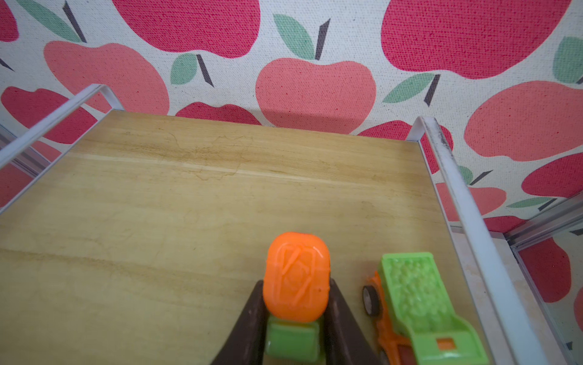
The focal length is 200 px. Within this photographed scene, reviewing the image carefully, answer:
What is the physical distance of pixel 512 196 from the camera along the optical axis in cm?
42.6

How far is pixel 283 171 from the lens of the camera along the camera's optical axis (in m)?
0.159

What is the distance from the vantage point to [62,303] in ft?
0.340

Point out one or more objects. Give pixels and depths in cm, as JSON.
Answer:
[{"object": "orange truck", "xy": [294, 265], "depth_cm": 7.6}]

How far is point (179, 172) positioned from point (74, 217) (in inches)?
2.59

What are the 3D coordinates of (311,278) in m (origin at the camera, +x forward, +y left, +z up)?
(0.075, -0.006, -0.036)

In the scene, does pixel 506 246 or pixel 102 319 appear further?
pixel 506 246

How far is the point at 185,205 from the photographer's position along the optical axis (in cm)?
13.9

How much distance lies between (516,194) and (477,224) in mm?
477

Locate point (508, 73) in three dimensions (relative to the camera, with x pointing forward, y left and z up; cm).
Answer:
(26.9, -28.3, 12.4)

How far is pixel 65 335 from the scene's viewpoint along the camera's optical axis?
0.317ft

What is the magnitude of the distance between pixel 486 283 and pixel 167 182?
19.4 centimetres

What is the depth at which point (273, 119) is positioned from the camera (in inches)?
14.28

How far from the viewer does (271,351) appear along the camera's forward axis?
2.91 inches

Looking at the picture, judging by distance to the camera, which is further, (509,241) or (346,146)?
(509,241)

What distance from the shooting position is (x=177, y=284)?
110 mm

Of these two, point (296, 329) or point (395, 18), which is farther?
point (395, 18)

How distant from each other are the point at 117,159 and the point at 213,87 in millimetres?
209
